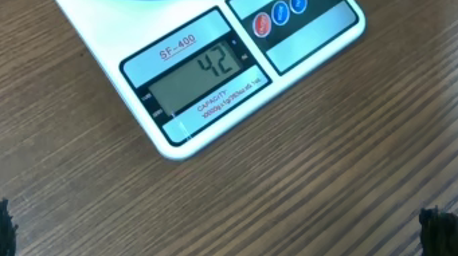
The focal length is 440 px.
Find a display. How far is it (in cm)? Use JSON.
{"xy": [212, 67], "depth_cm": 24.4}
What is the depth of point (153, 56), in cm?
23.9
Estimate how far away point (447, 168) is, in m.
0.262
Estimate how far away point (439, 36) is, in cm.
29.5
